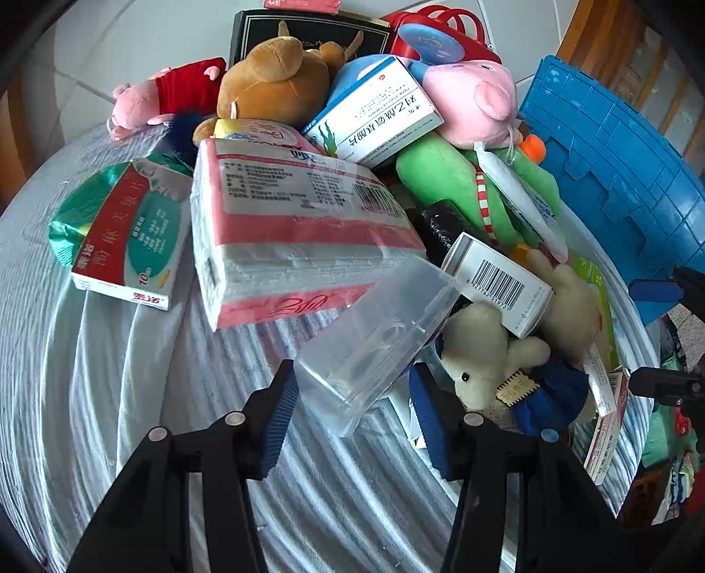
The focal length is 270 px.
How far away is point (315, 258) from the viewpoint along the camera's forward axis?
10.2 cm

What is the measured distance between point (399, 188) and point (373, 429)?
0.591ft

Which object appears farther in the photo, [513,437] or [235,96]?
[235,96]

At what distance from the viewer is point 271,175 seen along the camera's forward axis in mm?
106

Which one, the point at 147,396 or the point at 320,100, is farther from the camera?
the point at 320,100

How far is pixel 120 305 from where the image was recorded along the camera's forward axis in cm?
12.9

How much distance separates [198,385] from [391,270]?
119mm

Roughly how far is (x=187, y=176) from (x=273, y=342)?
14.6 cm

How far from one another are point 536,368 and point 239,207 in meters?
0.155

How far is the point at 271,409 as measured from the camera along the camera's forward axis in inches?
3.16

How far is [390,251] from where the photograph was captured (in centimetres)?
13.0

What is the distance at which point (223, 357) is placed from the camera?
135mm

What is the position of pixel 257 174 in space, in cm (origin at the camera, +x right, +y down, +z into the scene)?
(-4.0, -5.3, 10.2)

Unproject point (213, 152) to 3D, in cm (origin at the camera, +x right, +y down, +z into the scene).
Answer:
(-6.2, -6.5, 9.7)

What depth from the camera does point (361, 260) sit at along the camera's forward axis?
11.8 centimetres

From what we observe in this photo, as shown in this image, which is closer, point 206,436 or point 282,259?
point 206,436

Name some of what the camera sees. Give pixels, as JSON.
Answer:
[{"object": "clear plastic box", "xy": [375, 340]}]

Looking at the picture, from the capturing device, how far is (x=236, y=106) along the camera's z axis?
0.553ft
